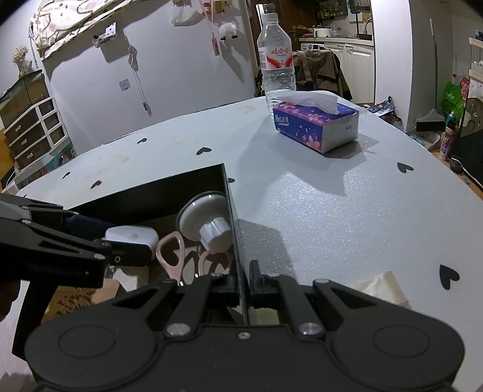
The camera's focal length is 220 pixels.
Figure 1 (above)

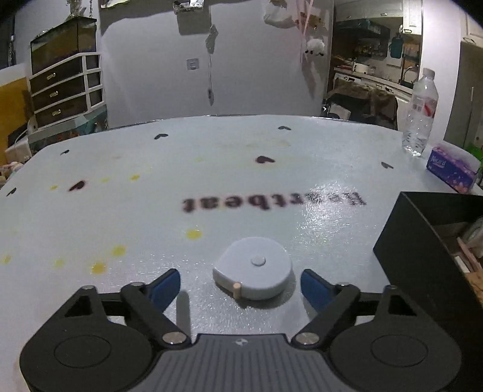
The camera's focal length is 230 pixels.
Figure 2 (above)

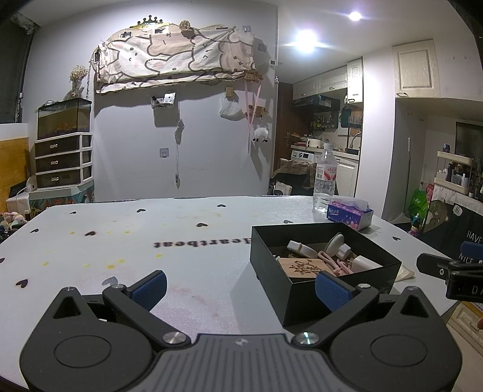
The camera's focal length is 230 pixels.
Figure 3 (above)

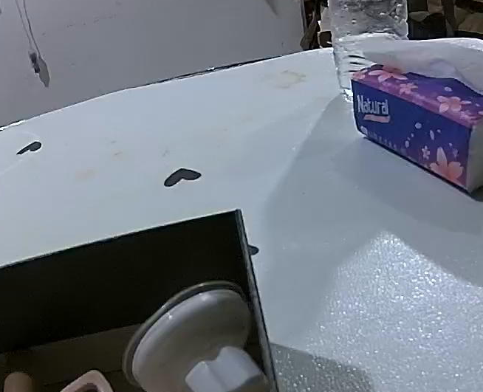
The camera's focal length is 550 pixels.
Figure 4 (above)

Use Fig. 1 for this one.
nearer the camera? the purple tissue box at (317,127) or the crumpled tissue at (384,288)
The crumpled tissue is in front.

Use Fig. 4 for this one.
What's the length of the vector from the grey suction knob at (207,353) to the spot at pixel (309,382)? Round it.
The distance is about 0.05 m.

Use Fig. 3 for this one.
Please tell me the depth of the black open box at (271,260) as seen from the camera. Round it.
The camera is 0.29 m from the black open box at (271,260).

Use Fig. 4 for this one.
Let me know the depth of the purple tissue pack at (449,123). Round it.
The camera is 0.30 m from the purple tissue pack at (449,123).

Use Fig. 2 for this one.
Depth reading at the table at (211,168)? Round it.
The depth is 0.30 m.

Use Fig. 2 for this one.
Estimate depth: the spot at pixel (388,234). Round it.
Somewhere near 0.17 m.

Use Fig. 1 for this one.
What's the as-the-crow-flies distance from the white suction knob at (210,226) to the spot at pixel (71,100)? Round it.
Straight line: 1.32 m.

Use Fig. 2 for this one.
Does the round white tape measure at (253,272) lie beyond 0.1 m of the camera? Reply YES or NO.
YES

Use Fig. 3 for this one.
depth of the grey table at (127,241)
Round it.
It's roughly 0.45 m from the lens.

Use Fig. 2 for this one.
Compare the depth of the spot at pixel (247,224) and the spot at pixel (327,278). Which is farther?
That's the spot at pixel (247,224).

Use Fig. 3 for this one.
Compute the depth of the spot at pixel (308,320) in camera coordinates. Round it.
It's 0.26 m away.

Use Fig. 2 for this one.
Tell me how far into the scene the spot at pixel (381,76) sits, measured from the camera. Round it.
Roughly 2.00 m from the viewpoint.

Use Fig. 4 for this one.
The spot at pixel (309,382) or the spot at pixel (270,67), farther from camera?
The spot at pixel (270,67) is the farther one.

